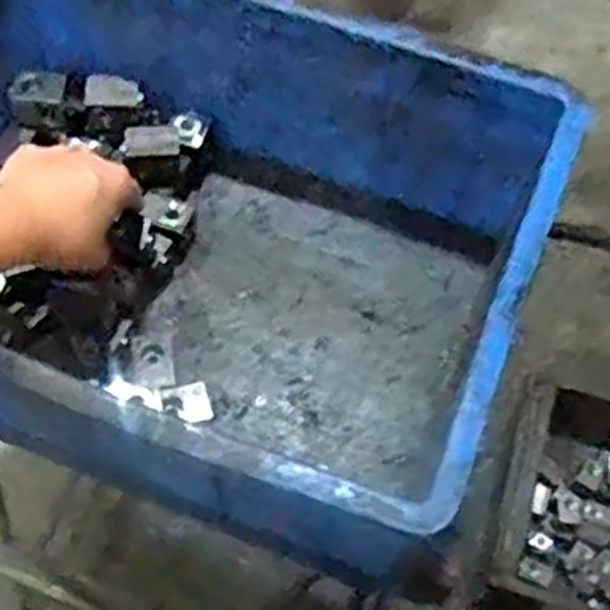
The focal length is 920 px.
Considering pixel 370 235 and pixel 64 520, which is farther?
pixel 64 520

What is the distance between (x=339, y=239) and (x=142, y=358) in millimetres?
183

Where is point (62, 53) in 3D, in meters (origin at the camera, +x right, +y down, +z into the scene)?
(-0.176, -0.181, 0.676)

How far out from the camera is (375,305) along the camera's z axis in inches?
26.07

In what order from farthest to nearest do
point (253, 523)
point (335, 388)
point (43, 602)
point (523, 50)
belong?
1. point (523, 50)
2. point (43, 602)
3. point (335, 388)
4. point (253, 523)

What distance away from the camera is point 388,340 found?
0.644 metres

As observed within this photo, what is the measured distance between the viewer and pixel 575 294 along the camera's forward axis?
5.114 ft

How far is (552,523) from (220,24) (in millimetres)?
851

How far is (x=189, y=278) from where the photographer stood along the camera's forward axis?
66.4 cm

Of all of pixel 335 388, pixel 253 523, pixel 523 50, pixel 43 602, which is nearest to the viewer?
pixel 253 523

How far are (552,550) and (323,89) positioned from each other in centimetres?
78.7

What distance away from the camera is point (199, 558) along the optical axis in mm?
1224

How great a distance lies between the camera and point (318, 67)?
0.644 metres

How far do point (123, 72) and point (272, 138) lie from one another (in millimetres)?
118

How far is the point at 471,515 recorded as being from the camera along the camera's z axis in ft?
4.129

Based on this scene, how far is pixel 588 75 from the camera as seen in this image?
179.2 centimetres

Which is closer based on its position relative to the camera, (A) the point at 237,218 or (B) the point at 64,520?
(A) the point at 237,218

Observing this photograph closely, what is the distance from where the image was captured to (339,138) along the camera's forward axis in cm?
68.3

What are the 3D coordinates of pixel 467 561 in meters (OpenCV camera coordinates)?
(0.220, 0.348, 1.248)

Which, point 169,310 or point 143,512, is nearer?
point 169,310

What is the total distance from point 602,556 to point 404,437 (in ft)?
2.377

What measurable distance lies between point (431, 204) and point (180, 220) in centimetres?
18.2

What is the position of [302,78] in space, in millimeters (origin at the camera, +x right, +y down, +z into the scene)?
(-3, -153, 654)
